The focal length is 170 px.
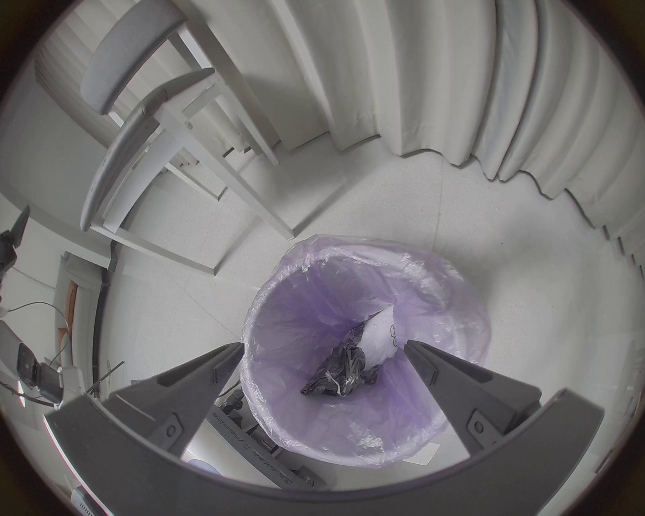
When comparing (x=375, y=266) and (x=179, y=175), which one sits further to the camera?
(x=179, y=175)

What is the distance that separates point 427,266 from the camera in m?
0.14

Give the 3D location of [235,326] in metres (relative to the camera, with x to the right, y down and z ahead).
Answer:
(-0.259, 0.204, 0.467)

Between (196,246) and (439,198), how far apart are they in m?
0.91

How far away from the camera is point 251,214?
1.966 ft

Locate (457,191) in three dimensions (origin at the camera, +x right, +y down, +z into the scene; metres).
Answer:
(0.374, -0.184, 0.387)

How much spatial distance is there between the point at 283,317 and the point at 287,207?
42.2cm

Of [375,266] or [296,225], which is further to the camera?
[296,225]

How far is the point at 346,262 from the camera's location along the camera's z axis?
17.8 cm

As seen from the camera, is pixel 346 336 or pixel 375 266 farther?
pixel 346 336

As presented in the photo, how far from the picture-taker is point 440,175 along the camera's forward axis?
0.42 meters

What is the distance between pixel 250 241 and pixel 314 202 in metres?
0.24

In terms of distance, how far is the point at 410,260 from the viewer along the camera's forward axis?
5.87 inches

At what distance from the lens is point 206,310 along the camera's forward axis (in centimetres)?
52.6

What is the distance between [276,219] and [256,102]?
439 millimetres

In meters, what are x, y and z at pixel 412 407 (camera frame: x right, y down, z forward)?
(0.089, 0.149, 0.127)

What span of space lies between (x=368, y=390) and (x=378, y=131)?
2.301ft

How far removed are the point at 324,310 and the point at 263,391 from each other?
0.13 m

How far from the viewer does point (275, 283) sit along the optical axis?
0.622 feet

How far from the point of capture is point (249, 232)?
569mm

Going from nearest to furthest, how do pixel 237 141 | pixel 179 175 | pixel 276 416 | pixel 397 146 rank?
pixel 276 416
pixel 397 146
pixel 179 175
pixel 237 141

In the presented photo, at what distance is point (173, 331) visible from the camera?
0.56 meters

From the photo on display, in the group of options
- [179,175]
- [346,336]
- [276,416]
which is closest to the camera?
[276,416]
